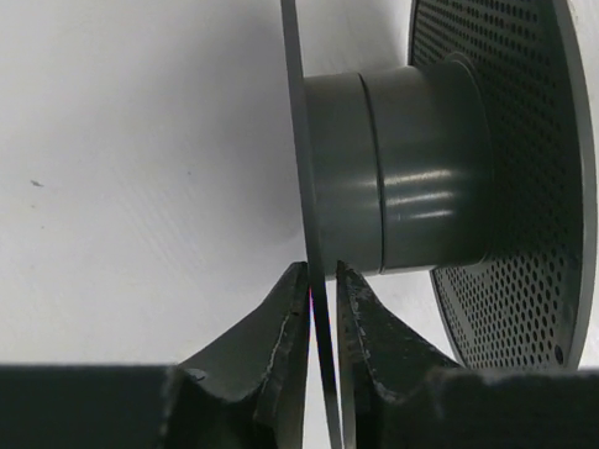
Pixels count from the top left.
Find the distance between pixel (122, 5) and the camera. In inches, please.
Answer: about 12.0 in
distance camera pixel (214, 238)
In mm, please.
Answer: about 334 mm
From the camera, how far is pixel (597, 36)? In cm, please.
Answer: about 29.7 cm
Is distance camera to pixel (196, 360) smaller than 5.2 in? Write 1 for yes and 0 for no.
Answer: 1
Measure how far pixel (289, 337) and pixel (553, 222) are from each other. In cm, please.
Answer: about 8.0 cm
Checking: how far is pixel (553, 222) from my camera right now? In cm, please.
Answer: about 13.2 cm
